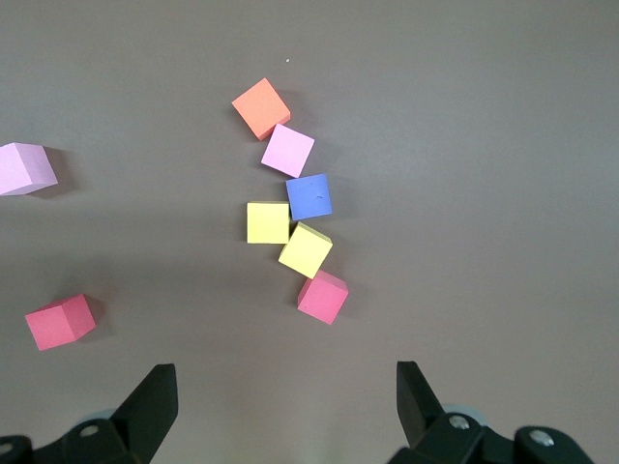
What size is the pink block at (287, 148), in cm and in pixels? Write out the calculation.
True span: about 5.8 cm
Edges: (279, 169), (295, 132)
Apparent span = sqrt((295 - 279)^2 + (169 - 132)^2) = 40 px
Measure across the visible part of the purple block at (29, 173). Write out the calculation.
True span: about 7.1 cm
Edges: (29, 145), (29, 192)
Apparent span = 192 - 145 = 47 px
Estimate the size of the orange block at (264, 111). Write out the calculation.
True span: about 6.2 cm
Edges: (248, 89), (275, 126)
Apparent span = sqrt((275 - 248)^2 + (126 - 89)^2) = 46 px
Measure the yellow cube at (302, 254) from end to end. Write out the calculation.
True span: about 6.6 cm
Edges: (295, 269), (316, 231)
Apparent span = sqrt((316 - 295)^2 + (269 - 231)^2) = 43 px
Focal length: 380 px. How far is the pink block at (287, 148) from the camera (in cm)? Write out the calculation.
Depth = focal length * true span / apparent span = 380 * 5.8 / 40 = 55.1 cm
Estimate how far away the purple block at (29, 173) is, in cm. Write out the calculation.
Depth = focal length * true span / apparent span = 380 * 7.1 / 47 = 57.4 cm
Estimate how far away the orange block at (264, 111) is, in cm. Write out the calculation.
Depth = focal length * true span / apparent span = 380 * 6.2 / 46 = 51.2 cm
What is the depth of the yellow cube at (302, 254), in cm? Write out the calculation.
Depth = focal length * true span / apparent span = 380 * 6.6 / 43 = 58.3 cm
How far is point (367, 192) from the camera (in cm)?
60.6
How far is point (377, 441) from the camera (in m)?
0.68
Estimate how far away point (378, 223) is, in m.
0.61
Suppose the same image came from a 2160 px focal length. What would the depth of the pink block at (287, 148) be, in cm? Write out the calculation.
Depth = focal length * true span / apparent span = 2160 * 5.8 / 40 = 313.2 cm
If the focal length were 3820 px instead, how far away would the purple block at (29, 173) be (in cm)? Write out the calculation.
Depth = focal length * true span / apparent span = 3820 * 7.1 / 47 = 577.1 cm
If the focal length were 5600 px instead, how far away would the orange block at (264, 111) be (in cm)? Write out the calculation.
Depth = focal length * true span / apparent span = 5600 * 6.2 / 46 = 754.8 cm
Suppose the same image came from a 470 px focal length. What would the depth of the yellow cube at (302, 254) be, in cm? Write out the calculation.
Depth = focal length * true span / apparent span = 470 * 6.6 / 43 = 72.1 cm
